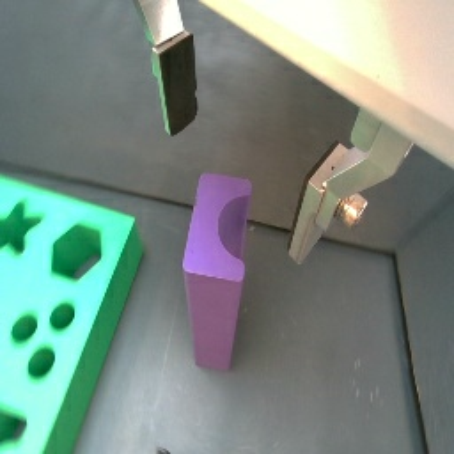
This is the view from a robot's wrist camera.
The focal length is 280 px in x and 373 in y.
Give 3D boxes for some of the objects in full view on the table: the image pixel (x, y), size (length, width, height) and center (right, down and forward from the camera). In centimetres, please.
1. purple block: [213, 265]; [5.9, 3.6, 14.9]; [-0.8, 4.2, 23.3] cm

